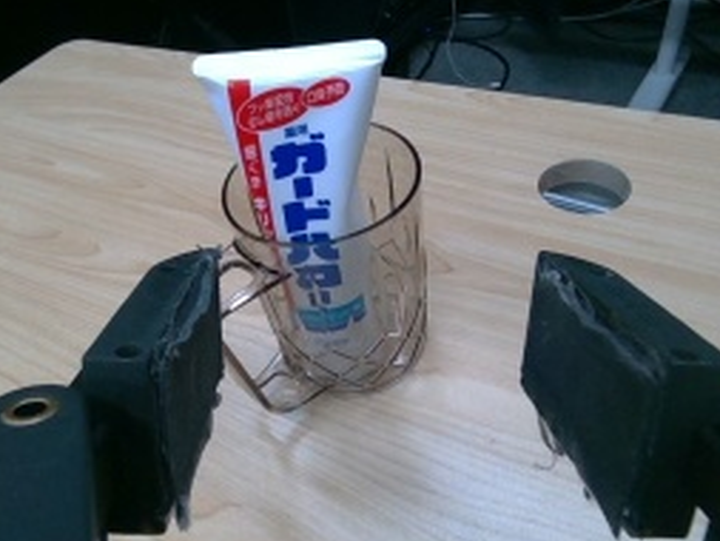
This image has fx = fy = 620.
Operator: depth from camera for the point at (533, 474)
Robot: 10 in.
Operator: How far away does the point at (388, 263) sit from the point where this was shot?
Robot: About 9 in.
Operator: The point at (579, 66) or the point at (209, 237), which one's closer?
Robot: The nearer one is the point at (209, 237).
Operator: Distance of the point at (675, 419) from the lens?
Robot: About 3 in from the camera.
